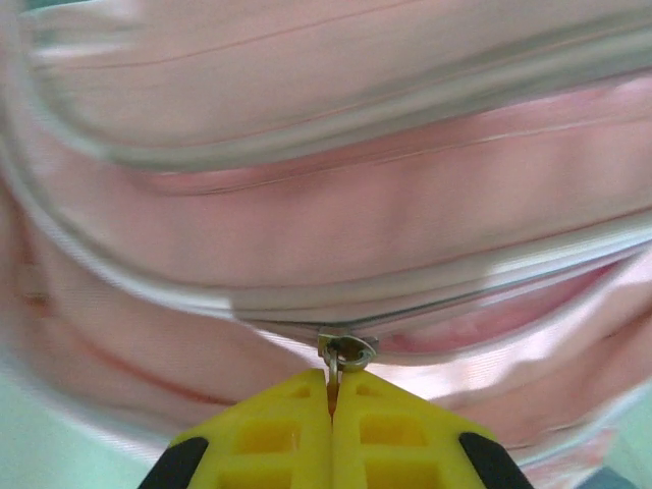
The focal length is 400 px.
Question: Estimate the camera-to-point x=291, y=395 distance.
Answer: Approx. 7.9 centimeters

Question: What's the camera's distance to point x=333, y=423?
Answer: Approx. 6.8 centimeters

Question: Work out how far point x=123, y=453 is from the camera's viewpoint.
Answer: Approx. 15.5 centimeters

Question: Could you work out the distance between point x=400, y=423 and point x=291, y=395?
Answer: Approx. 2.1 centimeters

